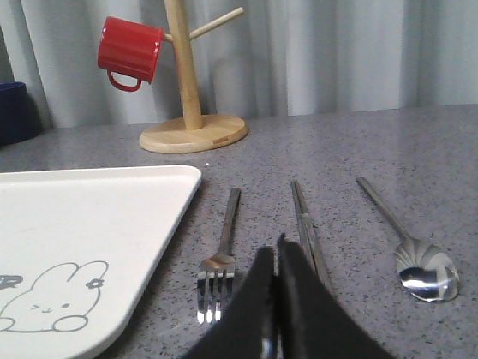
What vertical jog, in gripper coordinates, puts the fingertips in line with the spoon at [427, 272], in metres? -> In the gripper frame, the vertical correction needed to align with the spoon at [427, 272] is 0.089 metres down.
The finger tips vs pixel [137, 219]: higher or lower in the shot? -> The finger tips are lower in the shot.
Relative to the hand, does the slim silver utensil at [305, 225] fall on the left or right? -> Right!
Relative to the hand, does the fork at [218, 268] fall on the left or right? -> Left!
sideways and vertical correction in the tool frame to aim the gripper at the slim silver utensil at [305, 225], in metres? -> Shift 0.023 metres right and 0.099 metres down.
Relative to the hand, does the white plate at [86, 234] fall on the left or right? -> Left!
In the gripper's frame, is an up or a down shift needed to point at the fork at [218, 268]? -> To aim directly at the fork at [218, 268], the end effector must shift, in its own frame, down.
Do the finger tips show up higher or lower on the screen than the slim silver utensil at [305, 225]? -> In the picture, the finger tips appear lower than the slim silver utensil at [305, 225].
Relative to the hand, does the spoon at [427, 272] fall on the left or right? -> Right!
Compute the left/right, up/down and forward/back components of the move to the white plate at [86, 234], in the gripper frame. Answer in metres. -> The gripper should go 0.158 metres left, 0.110 metres down and 0.210 metres forward.
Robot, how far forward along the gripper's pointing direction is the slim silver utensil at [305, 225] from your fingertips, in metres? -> Around 0.205 metres to go.
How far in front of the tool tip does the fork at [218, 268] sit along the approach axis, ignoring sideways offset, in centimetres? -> About 12.8 centimetres along the axis.
